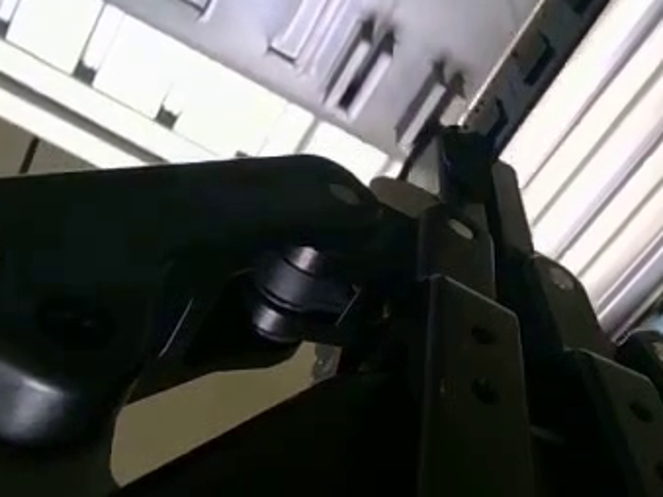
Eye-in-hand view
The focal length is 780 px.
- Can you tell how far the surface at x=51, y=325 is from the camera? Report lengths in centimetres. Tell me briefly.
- Somewhere near 7.3 centimetres.
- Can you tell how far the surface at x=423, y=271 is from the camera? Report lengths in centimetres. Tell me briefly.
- Somewhere near 10.4 centimetres.
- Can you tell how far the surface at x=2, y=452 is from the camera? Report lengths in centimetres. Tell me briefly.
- Somewhere near 7.1 centimetres.
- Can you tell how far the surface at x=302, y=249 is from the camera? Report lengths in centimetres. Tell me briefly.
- Somewhere near 10.3 centimetres.
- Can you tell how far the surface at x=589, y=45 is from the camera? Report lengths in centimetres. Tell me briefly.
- Somewhere near 33.1 centimetres.
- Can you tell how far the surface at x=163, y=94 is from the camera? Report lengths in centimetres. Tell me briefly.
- Somewhere near 36.2 centimetres.
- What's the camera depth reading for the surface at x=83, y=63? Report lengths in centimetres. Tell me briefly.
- Roughly 35.9 centimetres from the viewpoint.
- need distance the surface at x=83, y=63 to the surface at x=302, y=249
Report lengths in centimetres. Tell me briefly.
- About 28.9 centimetres, straight-line.
